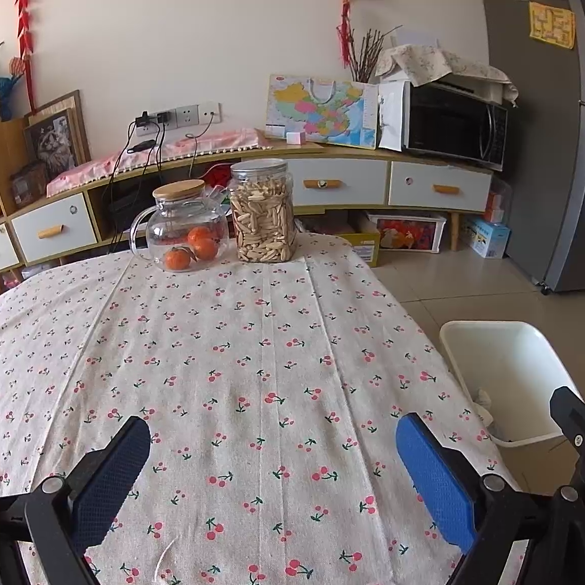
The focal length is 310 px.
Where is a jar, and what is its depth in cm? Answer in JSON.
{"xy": [260, 187], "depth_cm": 40.2}
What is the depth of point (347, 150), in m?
0.915
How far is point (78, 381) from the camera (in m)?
0.299
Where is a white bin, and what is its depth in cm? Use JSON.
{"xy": [507, 358], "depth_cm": 44.4}
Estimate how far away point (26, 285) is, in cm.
50.3
